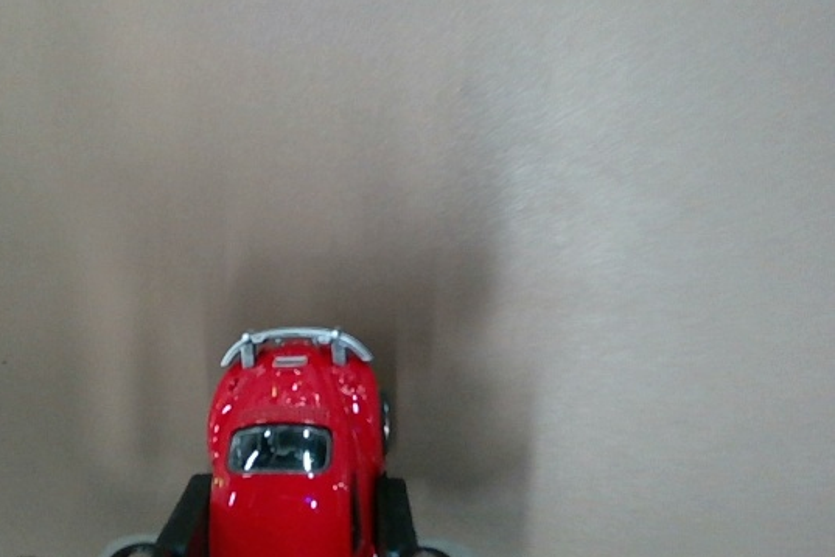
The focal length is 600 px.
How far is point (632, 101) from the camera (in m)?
0.151
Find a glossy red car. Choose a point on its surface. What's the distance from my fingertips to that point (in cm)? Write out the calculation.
Where the fingertips would meet: at (301, 514), depth ≈ 16.4 cm
Glossy red car: at (297, 413), depth ≈ 13.9 cm
Forward = object depth - fingertip depth = 13.9 - 16.4 = -2.5 cm
Right of the fingertips ≈ 0.1 cm
Down from the fingertips ≈ -3.2 cm
Distance = √(forward² + right² + down²) = √((-2.5)² + 0.1² + (-3.2)²) = 4.1 cm
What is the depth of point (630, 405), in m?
0.159
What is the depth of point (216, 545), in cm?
13.5
